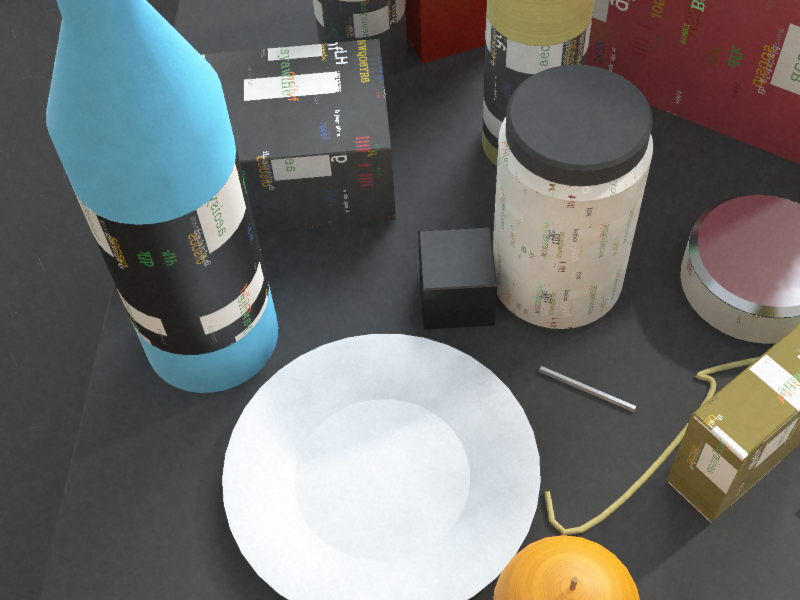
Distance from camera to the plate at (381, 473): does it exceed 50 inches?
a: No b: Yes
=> a
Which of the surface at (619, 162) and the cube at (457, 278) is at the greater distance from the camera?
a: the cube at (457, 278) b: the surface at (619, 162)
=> a
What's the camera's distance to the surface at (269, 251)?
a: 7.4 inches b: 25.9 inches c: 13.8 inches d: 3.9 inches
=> b
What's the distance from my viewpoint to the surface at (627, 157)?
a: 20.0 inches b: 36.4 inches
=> a
